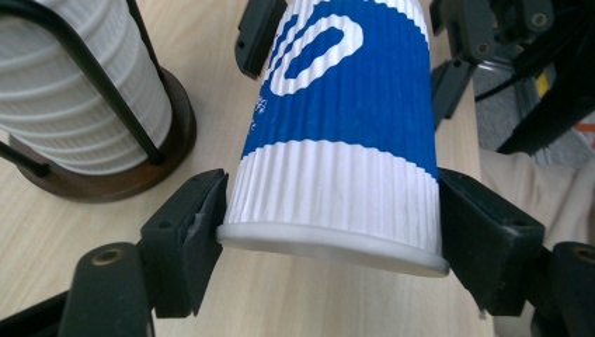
**Question:** farther from camera: point (62,107) or point (268,129)?
A) point (268,129) B) point (62,107)
**Answer:** B) point (62,107)

**Question:** More than 7in between the camera and point (324,51)?
A) Yes B) No
**Answer:** B) No

**Question:** Estimate the camera's range to point (244,93).
A) 4.4in B) 9.2in
**Answer:** B) 9.2in

**Question:** When you look at this photo, can you tell me which of the two, point (383,299) or point (240,42), is positioned farther away from the camera that took it?
A) point (240,42) B) point (383,299)
**Answer:** B) point (383,299)

**Question:** Depth of point (428,177) from the viewer?
A) 1.5in B) 2.8in C) 0.8in
**Answer:** B) 2.8in

**Question:** Roughly how far is point (62,107) from point (240,42) in the actual scene?
A) 2.2in B) 6.5in C) 4.5in D) 3.1in
**Answer:** D) 3.1in

